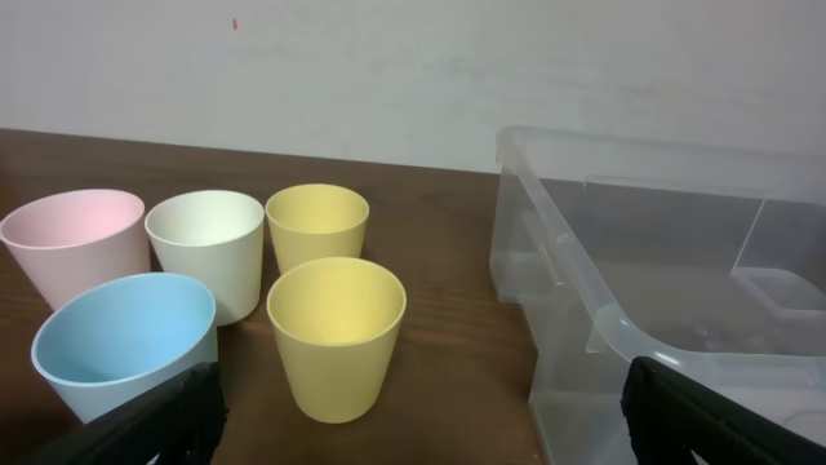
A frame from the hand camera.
Which would survive longer if the image were gradually cropped from the right: the pale white cup near (204, 225) or the yellow cup near (337, 301)?
the pale white cup
If the photo is cropped starting at the upper edge, would the pale white cup near (204, 225) be removed before the yellow cup near (337, 301)?
yes
In a pixel editor, which arrow, left or right, would you hold to drag a marker placed on the yellow cup near (337, 301) over to the pale white cup near (204, 225)?
left
If the container near (658, 252) gets towed away from the middle of the image, which side goes first, left or right?
right
Which half of a mirrored copy of this photo contains the part of the container near (658, 252), right or left?
left
